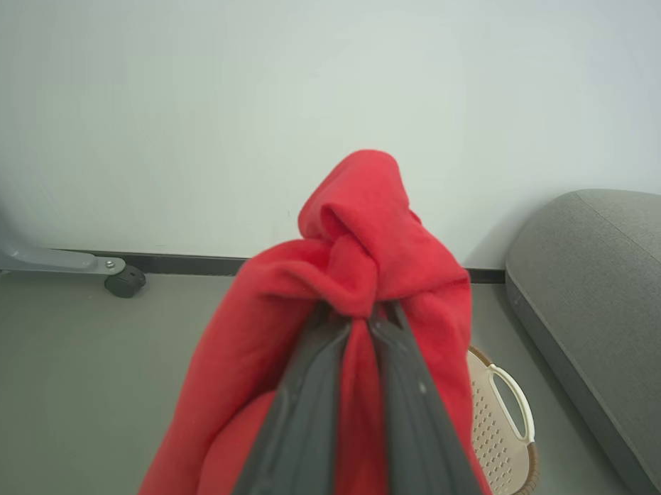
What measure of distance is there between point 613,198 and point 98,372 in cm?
93.6

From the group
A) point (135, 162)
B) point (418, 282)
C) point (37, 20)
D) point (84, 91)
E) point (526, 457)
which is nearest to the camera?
point (418, 282)

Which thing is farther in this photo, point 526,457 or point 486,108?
point 486,108

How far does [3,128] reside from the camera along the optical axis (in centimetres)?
52.8

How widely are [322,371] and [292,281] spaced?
2.4 centimetres

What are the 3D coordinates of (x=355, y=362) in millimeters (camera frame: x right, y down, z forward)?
(6, 27, 80)

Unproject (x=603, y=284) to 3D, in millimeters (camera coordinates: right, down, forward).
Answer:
(447, 60, 519)

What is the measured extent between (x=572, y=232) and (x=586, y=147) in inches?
7.73

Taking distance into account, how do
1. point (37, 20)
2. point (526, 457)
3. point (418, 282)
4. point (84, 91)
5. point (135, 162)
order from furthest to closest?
point (135, 162) → point (84, 91) → point (37, 20) → point (526, 457) → point (418, 282)

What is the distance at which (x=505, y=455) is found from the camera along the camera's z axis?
435mm

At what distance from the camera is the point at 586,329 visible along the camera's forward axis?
0.536m

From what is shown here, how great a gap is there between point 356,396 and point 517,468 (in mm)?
472

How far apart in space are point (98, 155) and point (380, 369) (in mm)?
647

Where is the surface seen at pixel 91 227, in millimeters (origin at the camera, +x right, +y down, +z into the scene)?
(-433, -35, 646)

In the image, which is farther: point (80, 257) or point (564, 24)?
point (80, 257)

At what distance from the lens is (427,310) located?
98mm

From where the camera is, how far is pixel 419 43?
519 mm

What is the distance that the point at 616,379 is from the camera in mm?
479

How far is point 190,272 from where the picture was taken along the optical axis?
72.9cm

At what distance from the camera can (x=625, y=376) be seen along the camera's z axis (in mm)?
465

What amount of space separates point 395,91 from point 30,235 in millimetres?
693

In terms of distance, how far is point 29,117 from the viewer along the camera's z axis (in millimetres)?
523

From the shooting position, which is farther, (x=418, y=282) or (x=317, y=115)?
(x=317, y=115)
